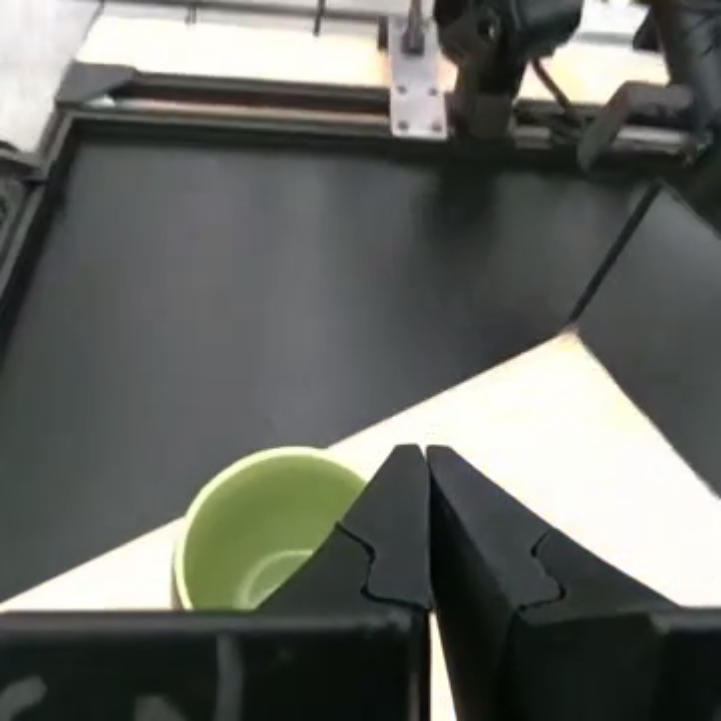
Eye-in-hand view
(1) Need to know: does aligning with the green mug seen at 261,537 require a leftward move of the jaws?
A: Yes
B: No
Solution: A
(2) How much higher or lower than the tool line is the green mug seen at 261,537, as seen by the wrist camera?
A: 119 millimetres up
B: 119 millimetres down
Solution: B
(3) 400 millimetres forward along the gripper axis — would that still leave it short of the green mug seen at 261,537?
A: No
B: Yes
Solution: A
